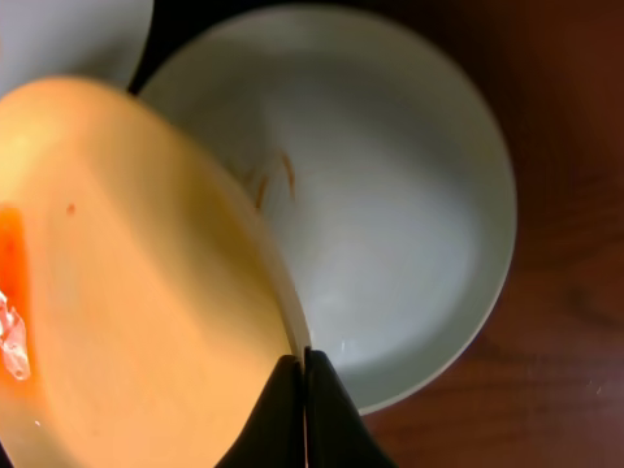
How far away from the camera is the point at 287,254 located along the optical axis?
0.222 metres

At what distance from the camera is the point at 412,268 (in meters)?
0.235

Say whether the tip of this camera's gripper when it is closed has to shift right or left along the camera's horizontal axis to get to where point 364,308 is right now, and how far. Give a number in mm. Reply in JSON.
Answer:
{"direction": "right", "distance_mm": 34}

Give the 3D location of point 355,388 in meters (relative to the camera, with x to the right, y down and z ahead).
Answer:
(0.024, 0.084, 0.232)

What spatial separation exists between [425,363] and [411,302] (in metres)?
0.037

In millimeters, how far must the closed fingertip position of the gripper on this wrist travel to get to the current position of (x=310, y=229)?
134

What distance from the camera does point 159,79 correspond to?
7.52 inches

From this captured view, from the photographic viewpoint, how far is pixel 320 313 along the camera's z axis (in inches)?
8.99

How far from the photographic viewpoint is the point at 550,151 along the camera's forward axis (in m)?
0.254

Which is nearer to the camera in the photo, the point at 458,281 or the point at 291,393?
the point at 291,393

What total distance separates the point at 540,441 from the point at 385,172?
0.663 feet

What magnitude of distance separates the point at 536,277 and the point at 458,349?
0.067 metres

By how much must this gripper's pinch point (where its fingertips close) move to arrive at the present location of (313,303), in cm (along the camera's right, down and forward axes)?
(0.6, 0.3, 13.2)

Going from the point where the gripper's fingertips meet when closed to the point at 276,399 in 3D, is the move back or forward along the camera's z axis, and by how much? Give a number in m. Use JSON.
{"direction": "back", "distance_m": 0.024}

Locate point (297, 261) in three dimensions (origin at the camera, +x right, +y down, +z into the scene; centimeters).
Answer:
(-0.8, 1.5, 22.3)

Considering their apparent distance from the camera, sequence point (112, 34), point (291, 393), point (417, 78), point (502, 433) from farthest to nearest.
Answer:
1. point (502, 433)
2. point (417, 78)
3. point (112, 34)
4. point (291, 393)

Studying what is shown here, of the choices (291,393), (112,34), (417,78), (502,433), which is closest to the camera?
(291,393)

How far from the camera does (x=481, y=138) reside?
0.769 ft

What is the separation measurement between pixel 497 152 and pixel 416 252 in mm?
71

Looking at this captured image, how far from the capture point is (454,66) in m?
0.230

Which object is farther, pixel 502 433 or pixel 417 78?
pixel 502 433

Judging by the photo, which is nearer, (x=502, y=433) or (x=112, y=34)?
(x=112, y=34)

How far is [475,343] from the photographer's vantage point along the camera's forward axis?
25.7 centimetres

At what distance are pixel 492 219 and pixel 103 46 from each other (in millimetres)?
217

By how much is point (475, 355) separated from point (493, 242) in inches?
2.75

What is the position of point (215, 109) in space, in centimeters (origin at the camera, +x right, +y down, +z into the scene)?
(-4.7, -6.1, 20.3)

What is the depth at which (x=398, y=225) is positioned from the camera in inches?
9.09
